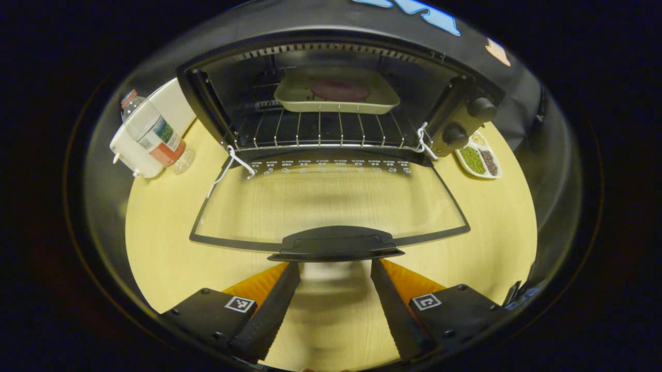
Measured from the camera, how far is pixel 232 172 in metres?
0.213

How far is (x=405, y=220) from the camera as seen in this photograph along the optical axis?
0.633 ft

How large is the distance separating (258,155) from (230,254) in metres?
0.155

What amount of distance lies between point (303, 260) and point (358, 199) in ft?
0.388

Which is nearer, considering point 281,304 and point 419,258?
point 281,304

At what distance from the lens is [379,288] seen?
0.352 ft

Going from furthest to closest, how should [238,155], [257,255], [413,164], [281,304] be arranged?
[413,164] > [238,155] > [257,255] > [281,304]

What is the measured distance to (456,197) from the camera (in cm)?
21.2

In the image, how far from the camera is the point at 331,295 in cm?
15.0

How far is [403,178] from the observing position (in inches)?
8.71

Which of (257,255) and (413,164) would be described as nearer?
(257,255)

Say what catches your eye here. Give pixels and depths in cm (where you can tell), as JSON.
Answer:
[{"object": "electric oven", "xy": [331, 103]}, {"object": "door handle", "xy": [335, 242]}, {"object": "oven door", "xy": [331, 204], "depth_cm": 20.0}, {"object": "pale wooden worktop", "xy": [160, 247]}, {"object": "white appliance", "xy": [173, 105]}, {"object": "knobs", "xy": [456, 135], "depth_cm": 15.6}]

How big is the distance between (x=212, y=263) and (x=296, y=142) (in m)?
0.219

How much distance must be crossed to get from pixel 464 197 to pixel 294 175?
0.277m

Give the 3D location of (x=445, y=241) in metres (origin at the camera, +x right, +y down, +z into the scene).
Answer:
(0.159, 0.084, 0.181)

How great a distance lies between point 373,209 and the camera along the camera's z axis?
199mm

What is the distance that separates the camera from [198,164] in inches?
8.90

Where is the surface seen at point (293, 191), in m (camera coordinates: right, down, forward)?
(-0.048, 0.005, 0.205)
